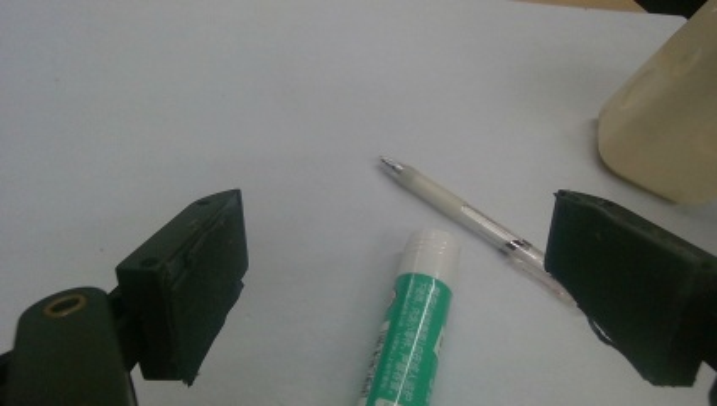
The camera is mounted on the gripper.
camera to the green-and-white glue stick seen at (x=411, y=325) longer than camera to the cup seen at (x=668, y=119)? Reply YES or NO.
NO.
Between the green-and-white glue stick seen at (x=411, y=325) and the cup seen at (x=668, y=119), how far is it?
21.2cm.
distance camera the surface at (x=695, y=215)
26.3cm.
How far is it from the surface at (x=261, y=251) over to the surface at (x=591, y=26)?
46.7cm.
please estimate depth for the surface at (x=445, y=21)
33.8cm.
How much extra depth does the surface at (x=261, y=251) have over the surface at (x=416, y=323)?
2.8cm.
